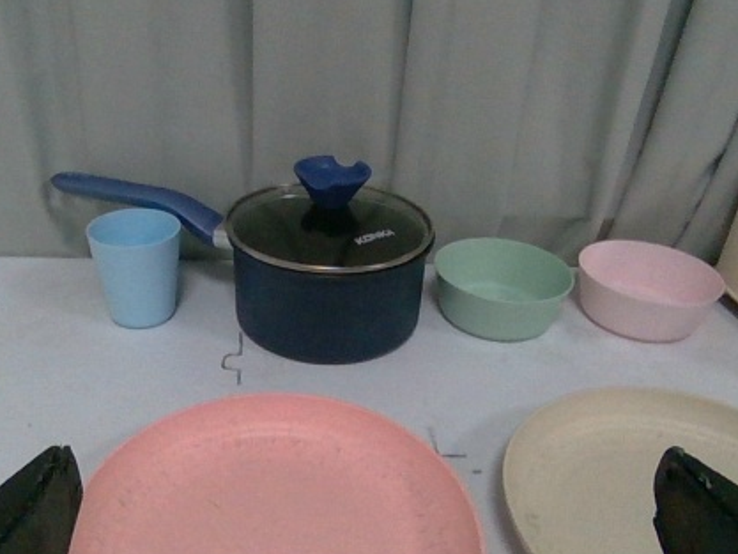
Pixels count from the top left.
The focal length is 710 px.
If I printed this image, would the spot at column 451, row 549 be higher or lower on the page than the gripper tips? In the image, the spot at column 451, row 549 appears lower than the gripper tips.
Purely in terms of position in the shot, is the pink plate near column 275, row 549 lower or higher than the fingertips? The pink plate near column 275, row 549 is lower in the shot.
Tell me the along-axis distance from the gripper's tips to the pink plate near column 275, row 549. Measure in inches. I'd say 8.0 inches.
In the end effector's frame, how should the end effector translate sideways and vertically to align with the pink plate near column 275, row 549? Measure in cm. Go 1.6 centimeters left and 25.6 centimeters down.
